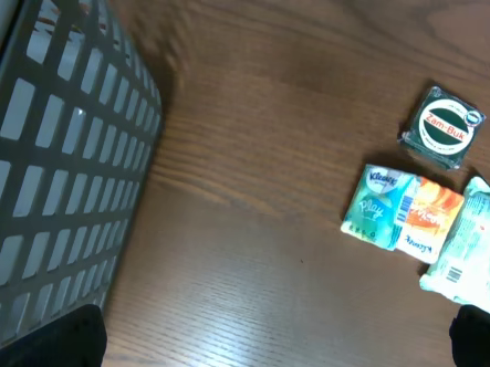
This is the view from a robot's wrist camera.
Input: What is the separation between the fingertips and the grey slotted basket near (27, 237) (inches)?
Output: Approx. 6.5 inches
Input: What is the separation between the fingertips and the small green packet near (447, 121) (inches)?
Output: Approx. 13.2 inches
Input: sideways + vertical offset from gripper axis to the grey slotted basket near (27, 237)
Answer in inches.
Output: Left by 5.3 inches; down by 1.2 inches
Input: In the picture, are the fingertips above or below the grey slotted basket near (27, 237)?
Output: Below
